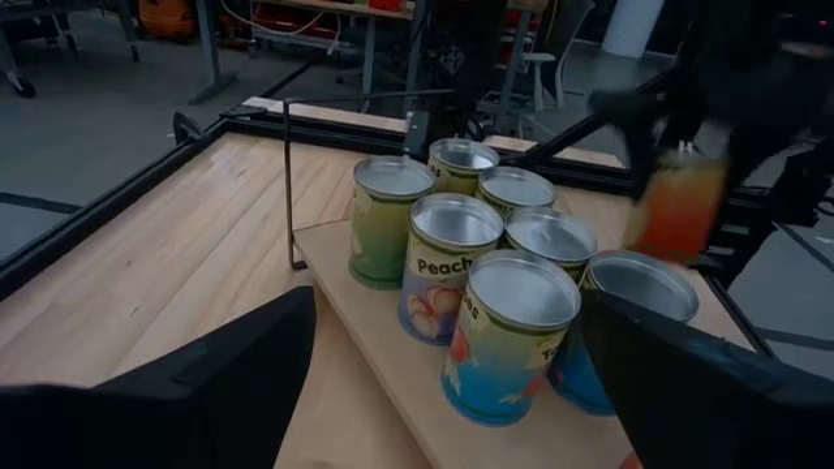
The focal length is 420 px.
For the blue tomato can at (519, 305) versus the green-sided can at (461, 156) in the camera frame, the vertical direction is down.
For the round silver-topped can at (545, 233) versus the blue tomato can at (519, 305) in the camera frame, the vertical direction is up.
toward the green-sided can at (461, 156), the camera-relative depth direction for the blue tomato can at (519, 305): farther
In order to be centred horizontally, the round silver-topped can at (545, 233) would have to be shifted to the left.
